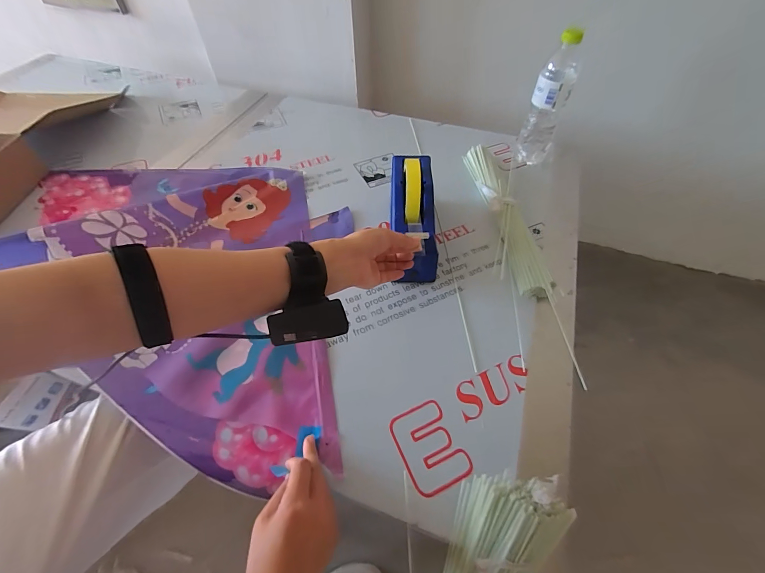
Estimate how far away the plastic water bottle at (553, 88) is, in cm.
65.1
